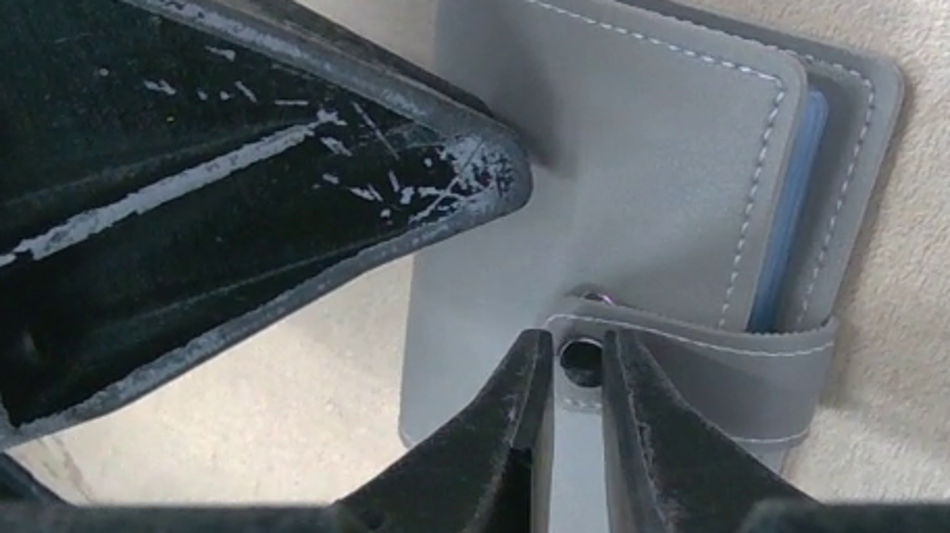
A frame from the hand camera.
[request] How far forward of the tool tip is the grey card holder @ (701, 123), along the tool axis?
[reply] 16 millimeters
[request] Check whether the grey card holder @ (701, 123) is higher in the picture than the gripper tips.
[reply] yes
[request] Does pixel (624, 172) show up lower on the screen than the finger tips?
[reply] no
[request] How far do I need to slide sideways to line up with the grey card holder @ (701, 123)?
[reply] right by 18 millimeters
